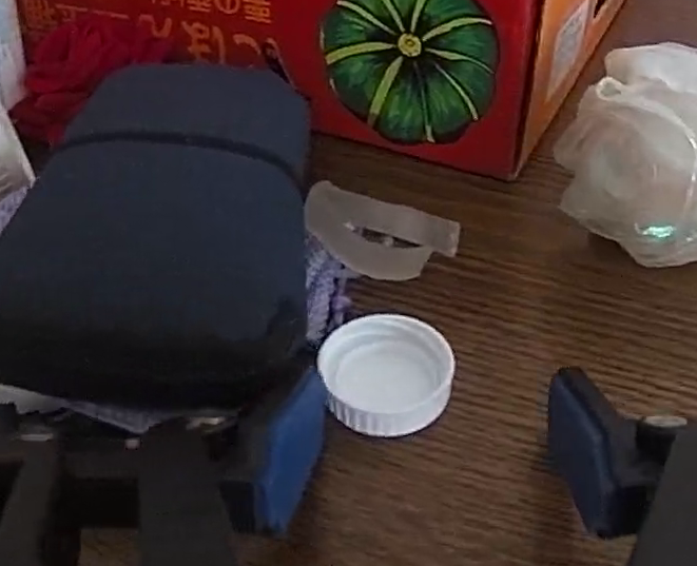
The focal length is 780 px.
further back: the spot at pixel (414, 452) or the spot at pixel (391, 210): the spot at pixel (391, 210)
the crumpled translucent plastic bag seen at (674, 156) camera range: 17.5 cm
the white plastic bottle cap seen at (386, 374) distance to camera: 17.9 cm
